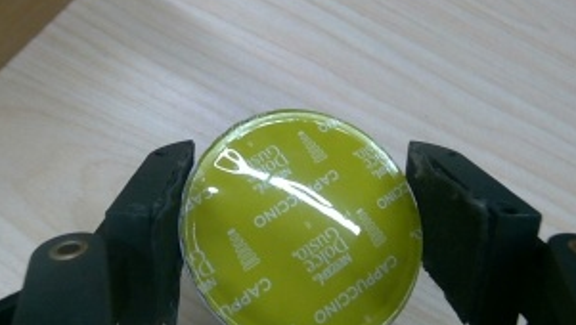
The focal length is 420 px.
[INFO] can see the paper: No
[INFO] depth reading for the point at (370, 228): 7.8 centimeters
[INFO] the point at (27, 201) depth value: 13.4 centimeters
